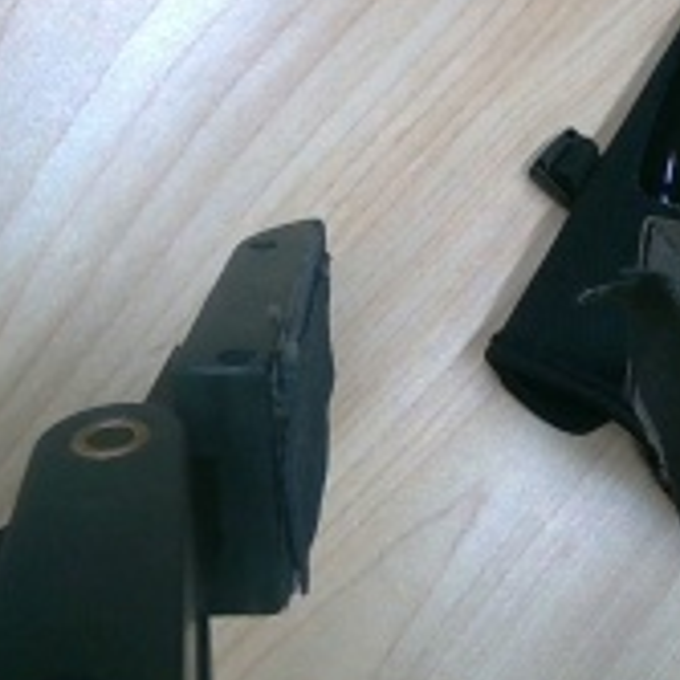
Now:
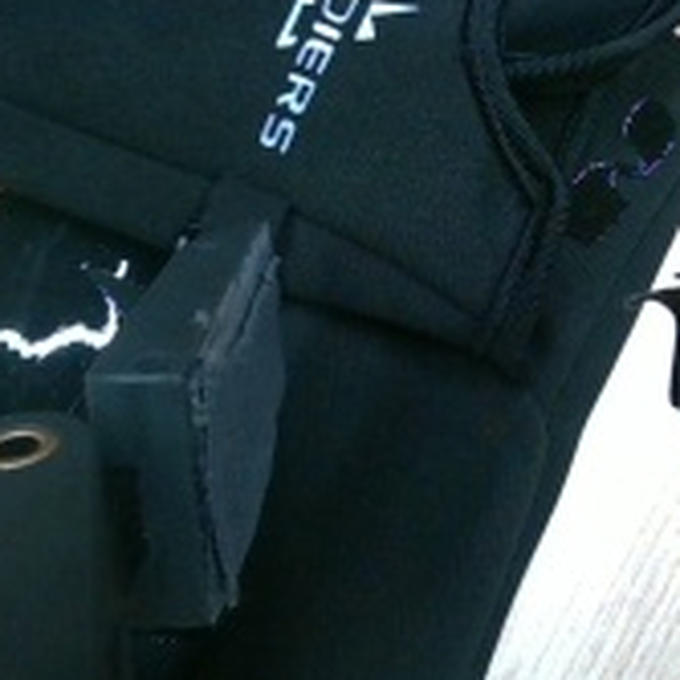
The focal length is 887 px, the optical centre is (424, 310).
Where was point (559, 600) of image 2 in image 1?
out of view
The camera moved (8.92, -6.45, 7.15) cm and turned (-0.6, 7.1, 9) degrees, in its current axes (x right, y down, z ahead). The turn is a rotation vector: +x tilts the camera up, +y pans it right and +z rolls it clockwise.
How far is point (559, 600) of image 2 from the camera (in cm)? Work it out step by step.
Match in image 1: out of view, so can't triangulate
Estimated depth ≈ 14.6 cm
